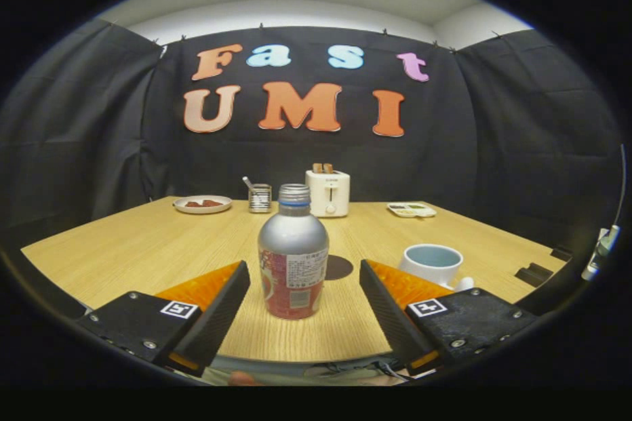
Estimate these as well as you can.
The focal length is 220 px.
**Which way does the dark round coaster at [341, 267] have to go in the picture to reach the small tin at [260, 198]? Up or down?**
Up.

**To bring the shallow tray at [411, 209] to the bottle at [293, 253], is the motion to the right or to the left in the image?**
Left.

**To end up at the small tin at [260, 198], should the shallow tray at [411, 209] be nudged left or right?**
Left.

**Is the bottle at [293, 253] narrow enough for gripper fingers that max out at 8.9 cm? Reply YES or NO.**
YES.

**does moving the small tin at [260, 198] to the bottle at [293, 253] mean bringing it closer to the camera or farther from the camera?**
Closer.

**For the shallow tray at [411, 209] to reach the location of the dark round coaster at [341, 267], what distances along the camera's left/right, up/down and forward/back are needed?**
32.0 cm to the left, 6.4 cm down, 34.7 cm back.

